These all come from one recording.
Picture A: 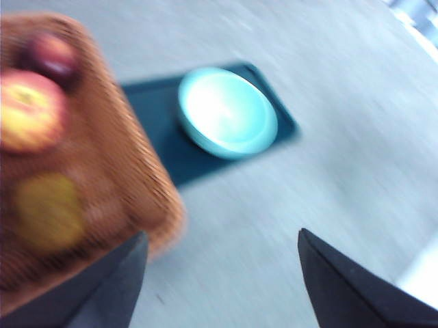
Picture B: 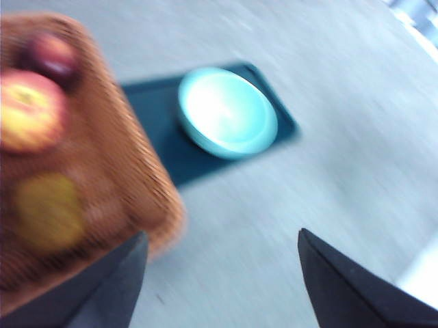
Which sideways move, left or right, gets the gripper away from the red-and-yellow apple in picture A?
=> right
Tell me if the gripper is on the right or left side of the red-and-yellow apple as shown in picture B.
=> right
